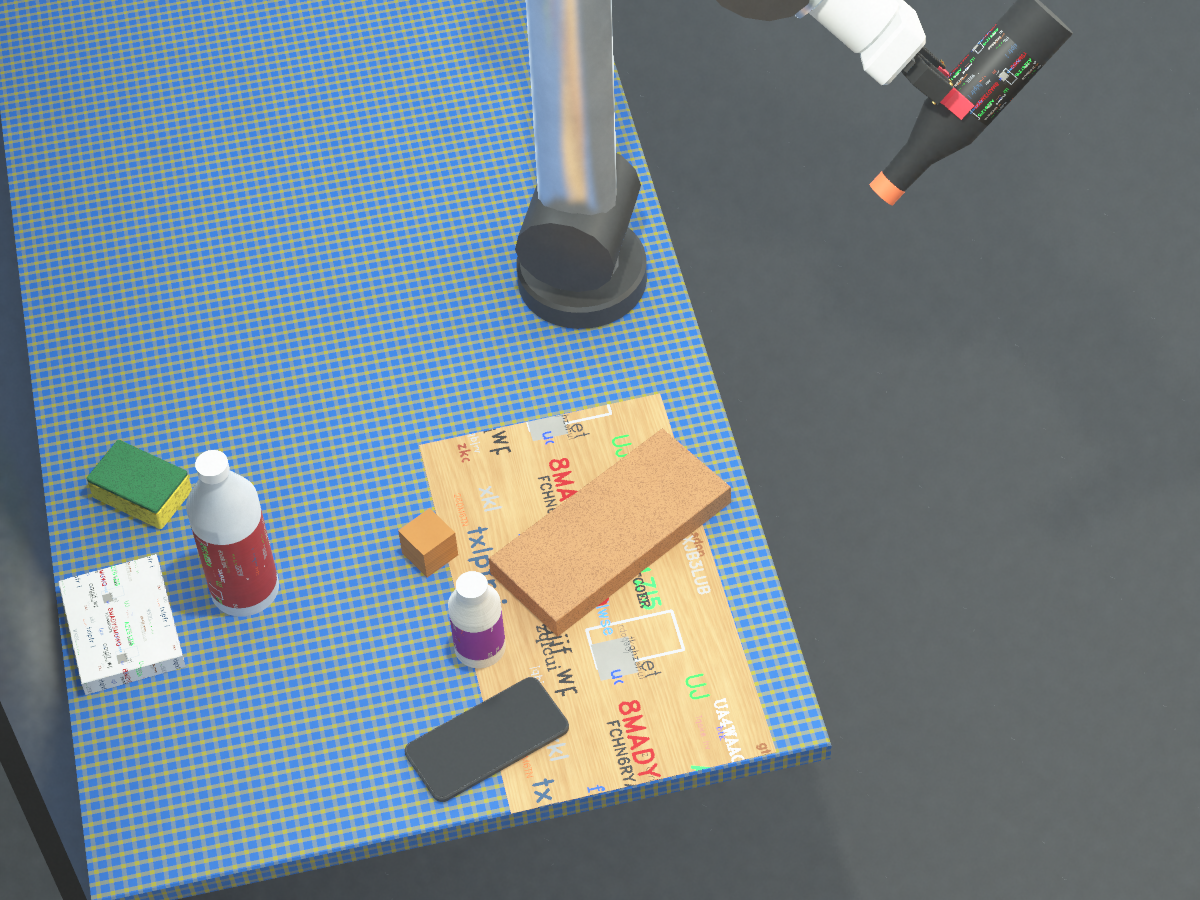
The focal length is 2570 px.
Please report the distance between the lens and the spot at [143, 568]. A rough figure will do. 2.5 metres
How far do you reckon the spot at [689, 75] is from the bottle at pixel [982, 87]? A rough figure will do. 1.6 metres
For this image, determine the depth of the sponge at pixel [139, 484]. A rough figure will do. 2.6 metres
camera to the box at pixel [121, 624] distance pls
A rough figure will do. 2.5 metres
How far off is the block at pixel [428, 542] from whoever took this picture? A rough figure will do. 2.5 metres
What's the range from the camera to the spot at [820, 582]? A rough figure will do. 3.4 metres
